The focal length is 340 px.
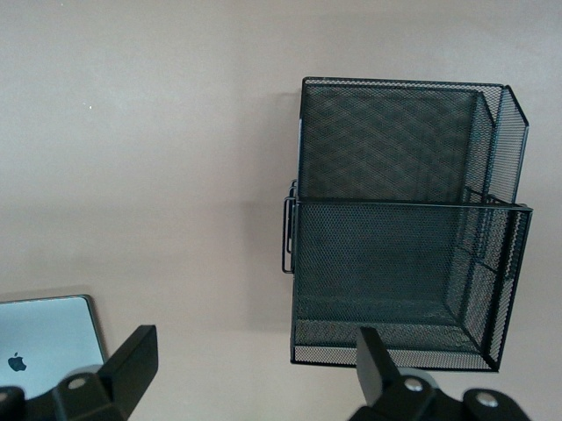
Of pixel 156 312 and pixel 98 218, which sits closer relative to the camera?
pixel 98 218

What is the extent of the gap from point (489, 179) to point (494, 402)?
1.307ft

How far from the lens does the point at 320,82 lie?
44.3 cm

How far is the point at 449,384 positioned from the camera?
1.884 ft

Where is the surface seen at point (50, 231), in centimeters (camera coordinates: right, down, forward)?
(-37.0, 3.0, 53.6)

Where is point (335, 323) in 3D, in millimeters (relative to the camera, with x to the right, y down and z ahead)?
(75, 158, 481)

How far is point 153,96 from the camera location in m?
0.48

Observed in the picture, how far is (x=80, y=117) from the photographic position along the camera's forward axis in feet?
1.62

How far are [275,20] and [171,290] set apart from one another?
43.4 cm

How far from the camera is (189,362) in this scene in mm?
584

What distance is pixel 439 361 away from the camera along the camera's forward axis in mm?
407

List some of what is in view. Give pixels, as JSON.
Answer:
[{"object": "empty mesh basket", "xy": [403, 228]}]

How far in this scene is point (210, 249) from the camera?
0.53 m

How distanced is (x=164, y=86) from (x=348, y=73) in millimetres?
258

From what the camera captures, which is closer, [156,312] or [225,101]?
[225,101]

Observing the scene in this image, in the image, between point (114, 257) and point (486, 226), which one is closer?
point (486, 226)

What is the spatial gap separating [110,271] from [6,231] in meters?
0.17

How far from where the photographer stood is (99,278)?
0.55 metres
